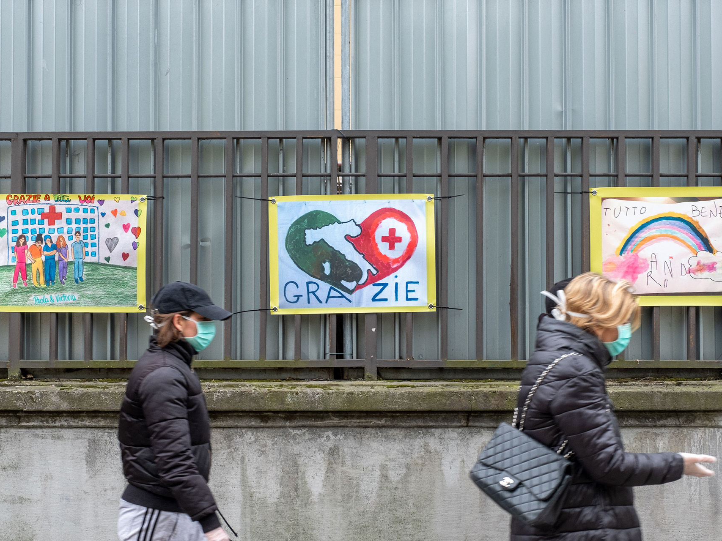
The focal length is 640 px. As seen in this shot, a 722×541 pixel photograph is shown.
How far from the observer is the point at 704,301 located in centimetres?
449

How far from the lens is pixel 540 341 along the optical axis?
242 centimetres

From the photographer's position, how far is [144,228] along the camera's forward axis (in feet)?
14.9

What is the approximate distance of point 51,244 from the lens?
4.52 m

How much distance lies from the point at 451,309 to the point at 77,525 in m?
2.94

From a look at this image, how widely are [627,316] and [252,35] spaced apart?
3481 millimetres

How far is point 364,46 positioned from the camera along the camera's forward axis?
469 cm

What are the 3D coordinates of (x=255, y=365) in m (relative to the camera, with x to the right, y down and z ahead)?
(-0.74, 0.67, 4.55)

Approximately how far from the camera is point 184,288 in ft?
8.58

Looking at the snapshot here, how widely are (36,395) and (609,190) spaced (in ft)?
13.5

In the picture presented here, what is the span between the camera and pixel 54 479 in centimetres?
429

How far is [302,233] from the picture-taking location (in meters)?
4.50

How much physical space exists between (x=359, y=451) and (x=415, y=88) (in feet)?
8.52

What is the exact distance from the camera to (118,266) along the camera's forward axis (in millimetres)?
4518

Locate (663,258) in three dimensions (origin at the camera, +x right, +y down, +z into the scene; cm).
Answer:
(211, -9, 447)

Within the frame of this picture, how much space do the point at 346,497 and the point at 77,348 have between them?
2.22 m

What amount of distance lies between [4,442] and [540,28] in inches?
186

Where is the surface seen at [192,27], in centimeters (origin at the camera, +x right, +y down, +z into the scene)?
(-123, -178, 471)
